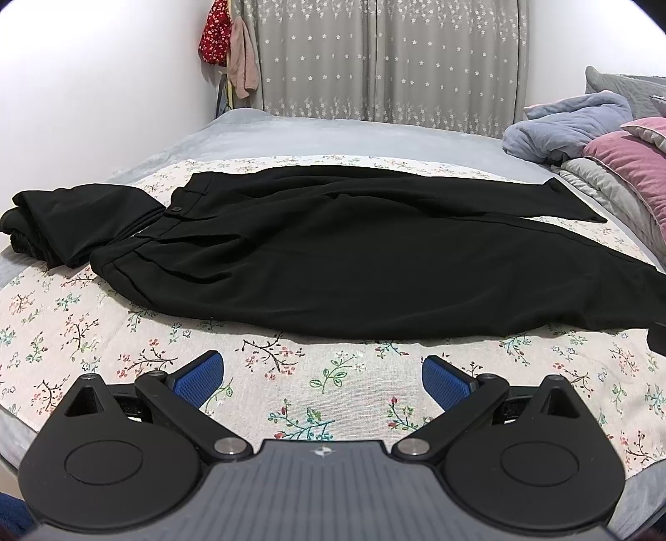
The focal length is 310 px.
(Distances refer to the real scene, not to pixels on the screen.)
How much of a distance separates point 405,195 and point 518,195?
287 mm

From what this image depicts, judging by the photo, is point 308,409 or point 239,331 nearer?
point 308,409

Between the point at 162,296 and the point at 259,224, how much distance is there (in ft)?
0.47

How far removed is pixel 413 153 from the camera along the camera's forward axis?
772 millimetres

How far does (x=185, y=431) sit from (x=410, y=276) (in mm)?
278

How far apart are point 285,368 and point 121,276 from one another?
0.21 meters

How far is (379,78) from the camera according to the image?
1854 mm

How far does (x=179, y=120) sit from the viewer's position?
5.656ft

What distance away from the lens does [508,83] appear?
168.7cm

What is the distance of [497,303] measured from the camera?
0.891 feet

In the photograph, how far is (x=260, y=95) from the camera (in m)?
2.07

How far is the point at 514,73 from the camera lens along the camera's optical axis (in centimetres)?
162.2

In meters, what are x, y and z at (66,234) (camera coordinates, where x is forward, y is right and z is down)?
(0.321, -0.360, -0.074)

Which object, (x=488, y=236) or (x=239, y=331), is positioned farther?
(x=488, y=236)

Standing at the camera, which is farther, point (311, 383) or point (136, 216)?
point (136, 216)

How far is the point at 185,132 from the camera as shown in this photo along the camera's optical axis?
1811 millimetres

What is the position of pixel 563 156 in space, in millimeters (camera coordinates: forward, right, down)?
(774, 842, -455)
